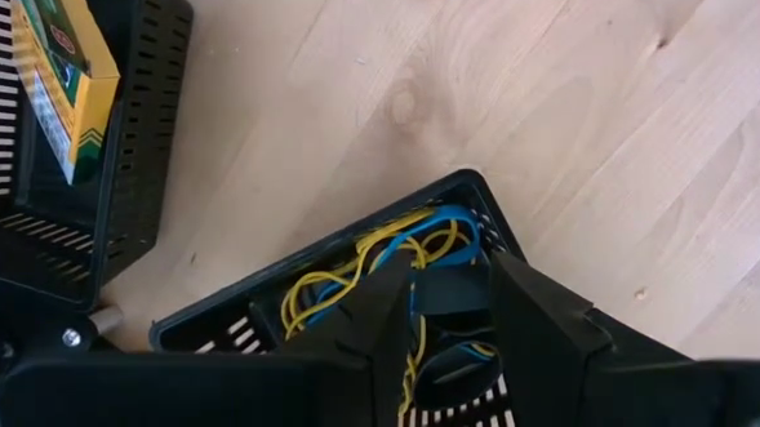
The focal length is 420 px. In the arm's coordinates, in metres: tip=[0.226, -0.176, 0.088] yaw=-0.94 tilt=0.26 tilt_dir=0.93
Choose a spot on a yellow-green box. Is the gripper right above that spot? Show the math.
Yellow-green box: at (65, 72)
Going straight down, the gripper lands at: (447, 224)
Offset right in the image ≈ -0.146 m
Offset up in the image ≈ 0.062 m
Image right, in the arm's axes = (cos(yaw), sin(yaw)) = (cos(-0.94), sin(-0.94)) = (0.590, -0.808)
Image up, in the arm's axes = (-sin(yaw), cos(yaw)) = (0.808, 0.590)
Move = offset right · image right + offset up · image up = -0.146 · (0.590, -0.808) + 0.062 · (0.808, 0.590) = (-0.036, 0.155) m
New position = tip + move = (0.226, -0.176) + (-0.036, 0.155) = (0.190, -0.021) m
Length of the move = √((-0.036)² + 0.155²) = 0.159 m
Lined up (within 0.02 m)? 0.159 ≥ 0.02, so no
